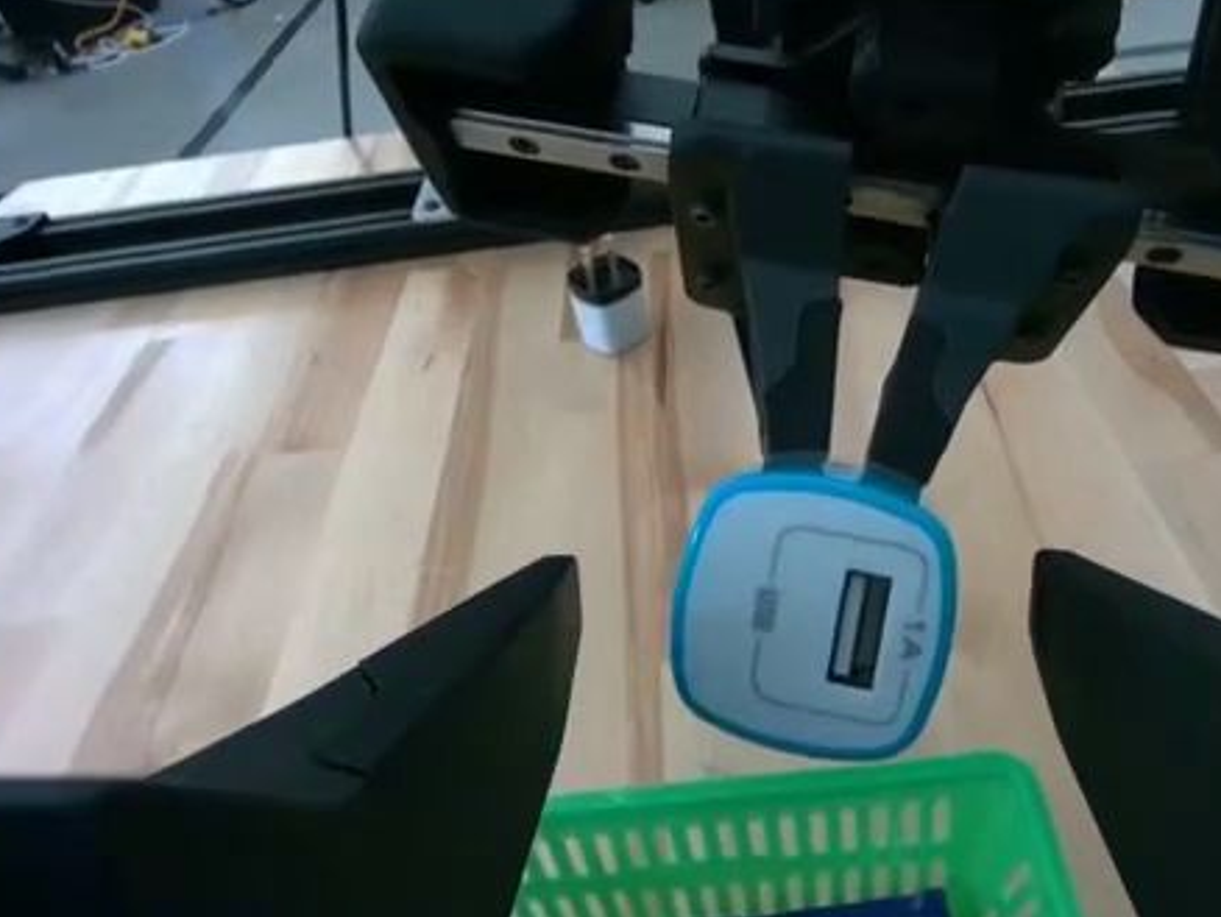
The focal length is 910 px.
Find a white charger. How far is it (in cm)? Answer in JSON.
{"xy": [815, 586], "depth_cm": 9.3}
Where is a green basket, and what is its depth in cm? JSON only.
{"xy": [748, 848], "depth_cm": 20.8}
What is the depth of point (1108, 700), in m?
0.09
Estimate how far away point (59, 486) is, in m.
0.38
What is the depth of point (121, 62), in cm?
355.3
